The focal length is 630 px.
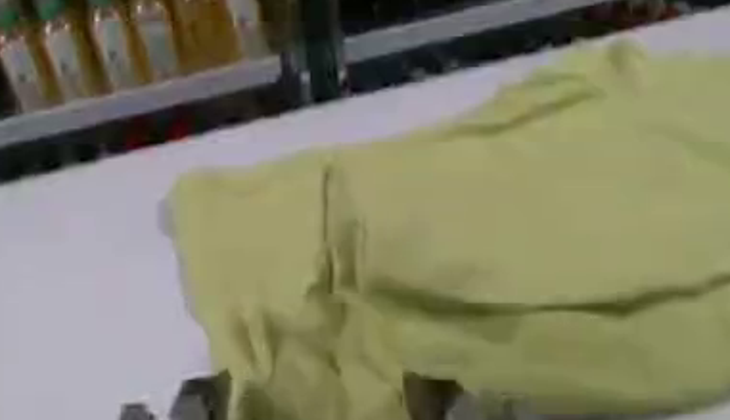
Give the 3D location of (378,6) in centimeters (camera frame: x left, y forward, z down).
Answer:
(-1.8, 110.2, -34.5)

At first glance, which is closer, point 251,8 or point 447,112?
point 447,112

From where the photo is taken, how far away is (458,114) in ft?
1.71

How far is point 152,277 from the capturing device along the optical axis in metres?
0.35

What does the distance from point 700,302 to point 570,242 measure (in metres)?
0.07

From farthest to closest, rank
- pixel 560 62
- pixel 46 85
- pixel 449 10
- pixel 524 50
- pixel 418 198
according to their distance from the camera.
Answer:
1. pixel 524 50
2. pixel 449 10
3. pixel 46 85
4. pixel 560 62
5. pixel 418 198

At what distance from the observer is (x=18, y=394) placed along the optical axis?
27.0 centimetres

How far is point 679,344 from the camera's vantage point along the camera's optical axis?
0.935 feet

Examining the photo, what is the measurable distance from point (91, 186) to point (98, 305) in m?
0.18

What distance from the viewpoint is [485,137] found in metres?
0.48

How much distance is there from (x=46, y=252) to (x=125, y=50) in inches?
25.99

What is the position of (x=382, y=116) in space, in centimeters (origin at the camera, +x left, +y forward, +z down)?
(-1.2, 53.9, -7.8)

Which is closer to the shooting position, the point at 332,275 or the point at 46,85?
the point at 332,275

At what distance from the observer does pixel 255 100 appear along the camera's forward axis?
1.24 metres

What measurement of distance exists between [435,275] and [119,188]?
268 millimetres

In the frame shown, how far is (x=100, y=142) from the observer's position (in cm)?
117.4

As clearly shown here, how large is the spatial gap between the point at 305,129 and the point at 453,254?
8.96 inches

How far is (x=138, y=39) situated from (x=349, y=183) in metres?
0.70

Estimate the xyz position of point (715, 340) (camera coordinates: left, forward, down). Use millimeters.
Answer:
(-146, 285, 55)

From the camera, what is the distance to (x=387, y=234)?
14.42 inches

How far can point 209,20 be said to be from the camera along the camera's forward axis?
3.295 feet

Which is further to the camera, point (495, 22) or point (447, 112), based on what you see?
point (495, 22)

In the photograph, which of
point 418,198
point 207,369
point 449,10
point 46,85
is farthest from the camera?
point 449,10
